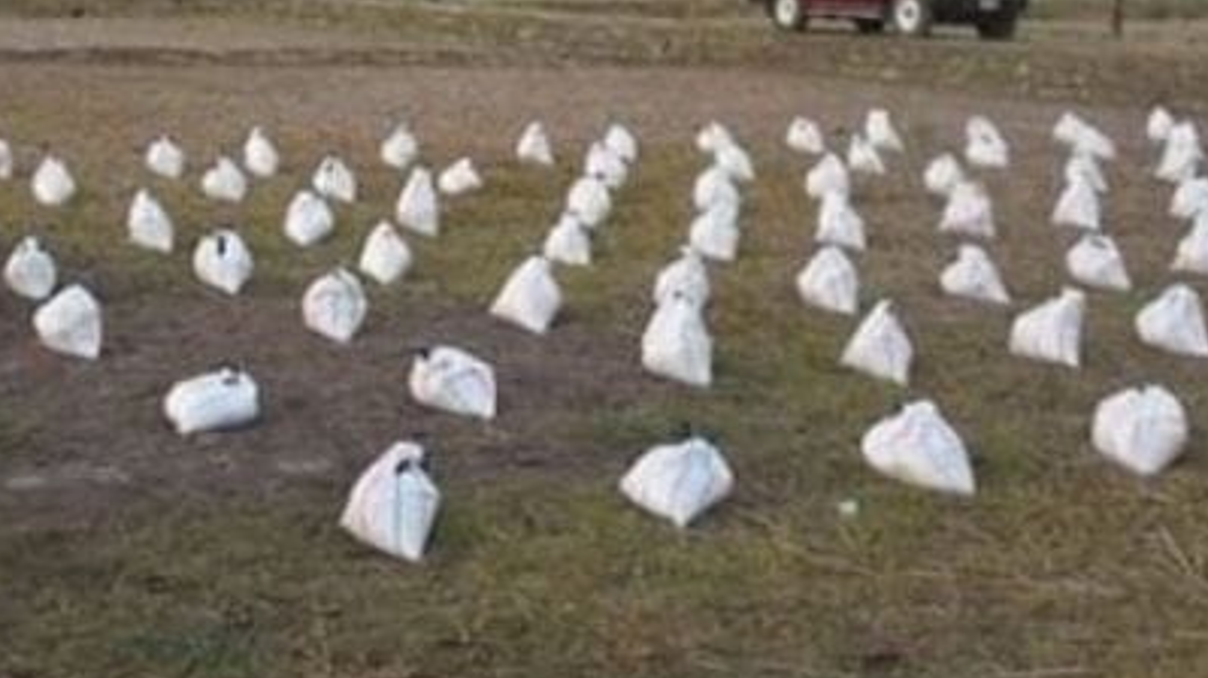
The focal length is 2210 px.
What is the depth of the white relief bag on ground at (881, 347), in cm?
801.6
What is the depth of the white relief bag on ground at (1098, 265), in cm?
1017.2
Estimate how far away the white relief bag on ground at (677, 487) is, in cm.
616.0
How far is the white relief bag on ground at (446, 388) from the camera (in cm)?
736.3
